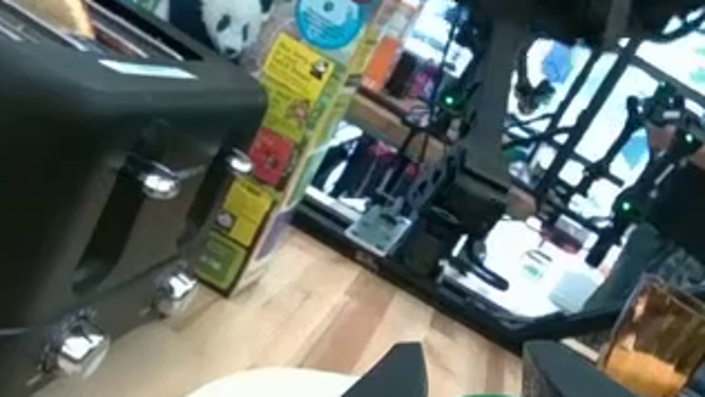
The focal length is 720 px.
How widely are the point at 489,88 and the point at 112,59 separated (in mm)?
501

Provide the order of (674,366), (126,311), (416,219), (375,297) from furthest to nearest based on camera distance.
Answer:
(416,219), (375,297), (674,366), (126,311)

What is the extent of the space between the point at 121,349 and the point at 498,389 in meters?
0.365

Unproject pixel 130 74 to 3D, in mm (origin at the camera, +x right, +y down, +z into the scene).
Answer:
(-93, -52, 320)

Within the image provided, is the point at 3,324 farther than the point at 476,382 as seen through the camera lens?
No

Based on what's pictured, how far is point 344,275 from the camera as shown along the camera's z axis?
0.730m

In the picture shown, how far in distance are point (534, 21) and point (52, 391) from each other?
41.1 centimetres

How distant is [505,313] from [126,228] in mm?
542

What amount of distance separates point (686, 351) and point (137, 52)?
50.5 centimetres

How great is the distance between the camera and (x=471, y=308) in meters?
0.772

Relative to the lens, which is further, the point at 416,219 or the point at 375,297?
the point at 416,219

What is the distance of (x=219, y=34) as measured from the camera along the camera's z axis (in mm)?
531

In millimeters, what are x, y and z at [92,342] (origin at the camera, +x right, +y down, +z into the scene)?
(-119, 67, 339)

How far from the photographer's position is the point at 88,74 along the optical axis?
287mm

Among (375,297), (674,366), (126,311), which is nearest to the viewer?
(126,311)

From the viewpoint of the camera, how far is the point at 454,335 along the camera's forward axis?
729 mm

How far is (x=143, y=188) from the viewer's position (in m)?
0.315

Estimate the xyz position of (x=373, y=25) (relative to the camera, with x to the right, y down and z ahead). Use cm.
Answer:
(1.6, -11.9, 51.3)

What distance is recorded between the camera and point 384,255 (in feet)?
2.581

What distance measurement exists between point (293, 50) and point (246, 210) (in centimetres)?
12.0

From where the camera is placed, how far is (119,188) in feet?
1.030

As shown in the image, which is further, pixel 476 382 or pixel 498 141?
pixel 498 141

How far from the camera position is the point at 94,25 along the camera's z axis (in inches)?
16.53
